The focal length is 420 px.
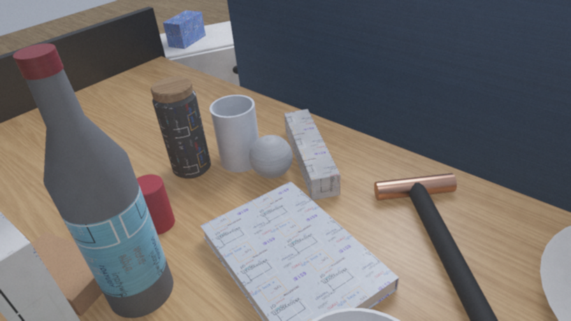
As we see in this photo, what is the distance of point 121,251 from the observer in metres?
0.416

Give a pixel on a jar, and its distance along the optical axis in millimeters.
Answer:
(181, 126), 607 millimeters

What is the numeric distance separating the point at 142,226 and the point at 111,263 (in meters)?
0.047

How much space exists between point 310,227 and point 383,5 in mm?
559

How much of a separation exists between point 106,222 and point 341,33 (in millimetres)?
754

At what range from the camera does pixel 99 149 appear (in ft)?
1.217

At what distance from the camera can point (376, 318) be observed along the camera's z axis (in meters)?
0.396

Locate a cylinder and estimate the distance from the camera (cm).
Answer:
[157, 202], 54.8 cm

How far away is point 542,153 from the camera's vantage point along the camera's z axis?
2.653ft

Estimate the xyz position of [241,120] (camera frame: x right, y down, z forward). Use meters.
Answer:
(-0.064, -0.059, 0.623)

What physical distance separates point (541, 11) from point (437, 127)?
12.18 inches

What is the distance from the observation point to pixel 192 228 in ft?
1.912

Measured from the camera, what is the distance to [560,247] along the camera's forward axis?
1.607 feet

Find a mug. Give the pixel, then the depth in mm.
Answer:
(234, 130), 629 mm

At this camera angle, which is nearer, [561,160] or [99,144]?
[99,144]

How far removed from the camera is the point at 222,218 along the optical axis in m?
0.563

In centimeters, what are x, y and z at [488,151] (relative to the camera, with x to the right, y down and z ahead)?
(42.4, -1.8, 88.3)

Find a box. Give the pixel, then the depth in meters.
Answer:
(312, 155), 0.632 meters

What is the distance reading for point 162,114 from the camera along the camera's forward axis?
0.598 m

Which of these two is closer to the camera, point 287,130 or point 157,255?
point 157,255
